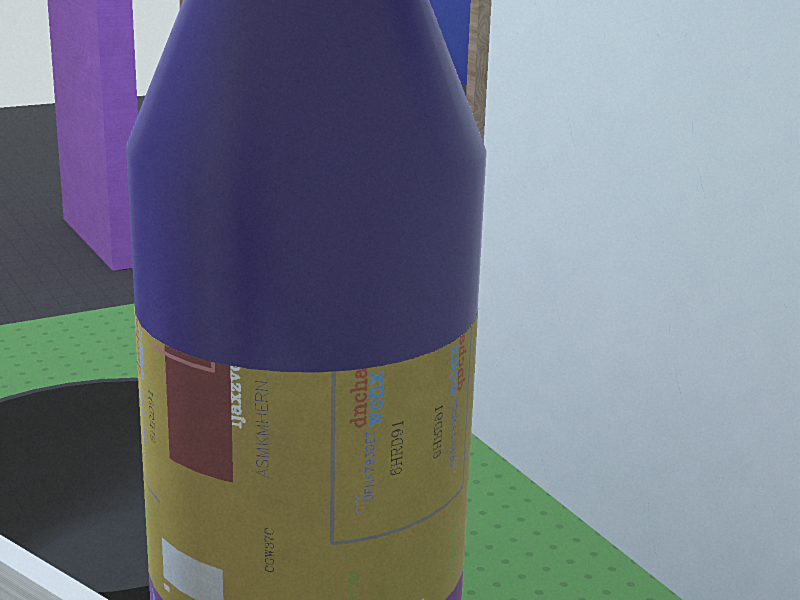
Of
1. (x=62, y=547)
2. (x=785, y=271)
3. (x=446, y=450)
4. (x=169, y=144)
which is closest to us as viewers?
(x=169, y=144)

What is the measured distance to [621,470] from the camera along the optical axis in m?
0.69

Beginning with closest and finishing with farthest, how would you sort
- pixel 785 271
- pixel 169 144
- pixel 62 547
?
pixel 169 144, pixel 62 547, pixel 785 271

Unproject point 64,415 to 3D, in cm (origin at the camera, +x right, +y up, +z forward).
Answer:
(-12.9, -4.4, 47.6)

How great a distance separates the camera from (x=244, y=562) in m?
0.26

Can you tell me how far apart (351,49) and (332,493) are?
0.292 ft

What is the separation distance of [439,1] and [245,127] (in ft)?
17.34

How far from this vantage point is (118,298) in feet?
9.65

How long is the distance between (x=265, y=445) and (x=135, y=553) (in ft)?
0.70

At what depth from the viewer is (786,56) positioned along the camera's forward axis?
0.54m

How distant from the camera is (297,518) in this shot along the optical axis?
255 mm

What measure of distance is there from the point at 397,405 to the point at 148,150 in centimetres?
7.1

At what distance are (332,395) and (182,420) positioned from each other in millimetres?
34

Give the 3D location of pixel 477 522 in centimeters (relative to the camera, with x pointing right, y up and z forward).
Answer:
(3.0, -8.5, 47.5)

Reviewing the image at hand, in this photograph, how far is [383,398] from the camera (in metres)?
0.25

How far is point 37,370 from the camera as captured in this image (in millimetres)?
589

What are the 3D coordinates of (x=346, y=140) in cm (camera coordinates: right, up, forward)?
(-1.0, 3.0, 23.1)

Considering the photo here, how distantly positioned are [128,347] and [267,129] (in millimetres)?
406

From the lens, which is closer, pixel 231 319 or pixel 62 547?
pixel 231 319

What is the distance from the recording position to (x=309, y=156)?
23.0 centimetres

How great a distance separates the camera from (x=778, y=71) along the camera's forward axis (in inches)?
21.43

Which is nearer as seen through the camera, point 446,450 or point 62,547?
point 446,450
